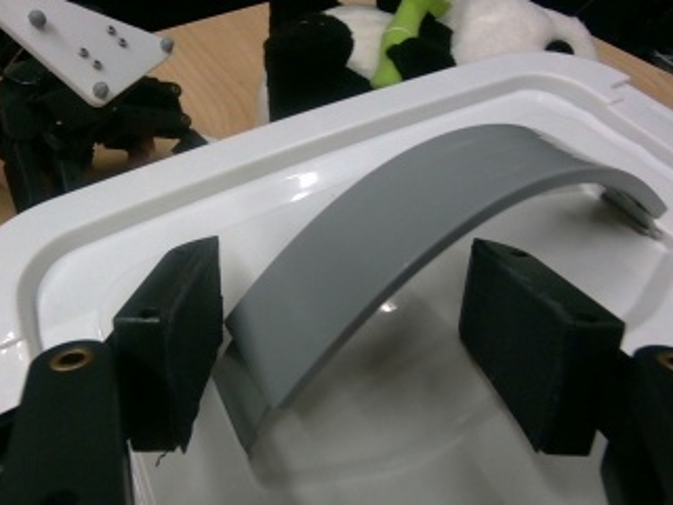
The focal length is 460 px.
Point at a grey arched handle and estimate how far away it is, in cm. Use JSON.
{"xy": [470, 173], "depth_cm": 9.0}
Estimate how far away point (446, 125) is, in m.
0.174
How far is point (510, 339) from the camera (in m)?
0.078
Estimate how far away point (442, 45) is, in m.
0.268
